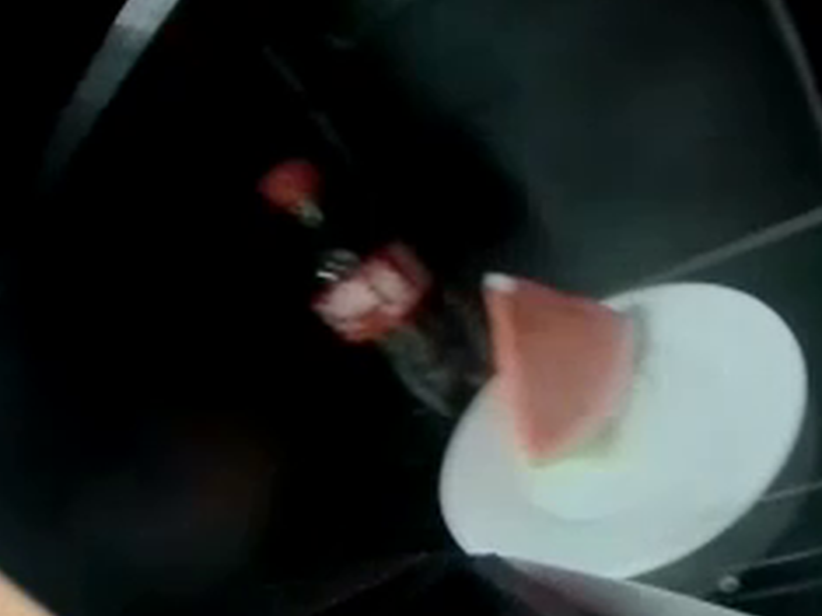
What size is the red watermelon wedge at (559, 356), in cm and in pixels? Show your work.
Actual size ~ 6.4 cm
Edges: (559, 292), (559, 456)
Apparent size = 456 - 292 = 164 px
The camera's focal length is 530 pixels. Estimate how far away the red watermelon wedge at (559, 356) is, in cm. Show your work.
Distance = focal length * actual size / apparent size = 530 * 6.4 / 164 = 20.7 cm
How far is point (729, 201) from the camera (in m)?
0.28
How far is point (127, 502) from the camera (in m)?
0.18
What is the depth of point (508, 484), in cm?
20.5
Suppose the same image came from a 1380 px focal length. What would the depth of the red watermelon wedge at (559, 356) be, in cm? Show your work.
Distance = focal length * actual size / apparent size = 1380 * 6.4 / 164 = 53.9 cm
